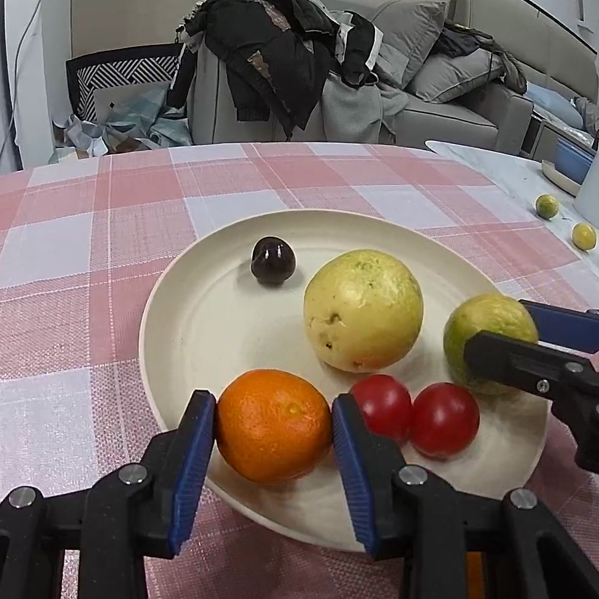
Q: The dark plum width?
A: 2.6 cm.
Q: How far away does the cream plate sit from the point where this was shot?
A: 18.5 cm.
Q: From the camera, how far is the yellow guava?
A: 14.0 cm.
